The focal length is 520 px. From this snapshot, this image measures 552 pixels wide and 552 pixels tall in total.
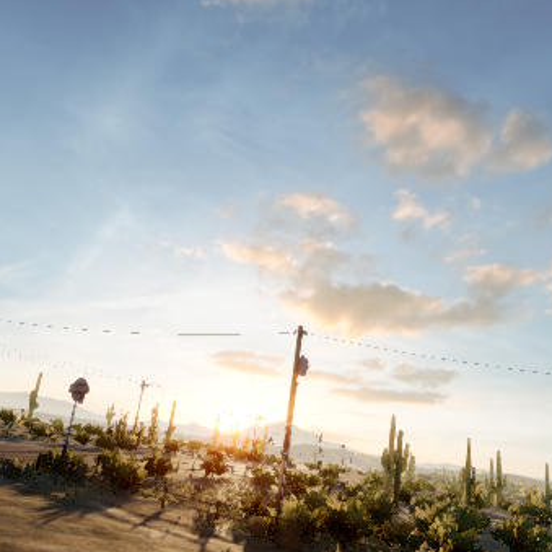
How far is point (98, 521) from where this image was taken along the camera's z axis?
15313 millimetres

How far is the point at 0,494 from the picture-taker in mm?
16239

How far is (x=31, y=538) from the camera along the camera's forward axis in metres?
11.8

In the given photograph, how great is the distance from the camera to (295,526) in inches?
711

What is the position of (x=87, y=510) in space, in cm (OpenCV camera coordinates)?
(-658, 821, 1680)

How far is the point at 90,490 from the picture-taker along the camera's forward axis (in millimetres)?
21386

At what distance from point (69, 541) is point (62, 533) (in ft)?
3.23

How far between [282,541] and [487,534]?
1125 inches

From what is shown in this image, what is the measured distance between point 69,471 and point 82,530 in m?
9.70

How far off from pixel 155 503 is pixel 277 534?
6.54 meters

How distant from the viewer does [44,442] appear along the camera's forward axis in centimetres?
4378

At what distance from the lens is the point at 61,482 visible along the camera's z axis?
71.6 ft

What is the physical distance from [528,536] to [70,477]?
87.7 feet

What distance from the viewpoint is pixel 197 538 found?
53.7 feet

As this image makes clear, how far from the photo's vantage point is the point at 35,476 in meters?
20.9

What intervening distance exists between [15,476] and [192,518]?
7624 mm

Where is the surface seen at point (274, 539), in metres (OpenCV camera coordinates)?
(-0.21, 9.75, 18.63)

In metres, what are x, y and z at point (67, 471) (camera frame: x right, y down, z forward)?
(-9.72, 9.20, 22.47)
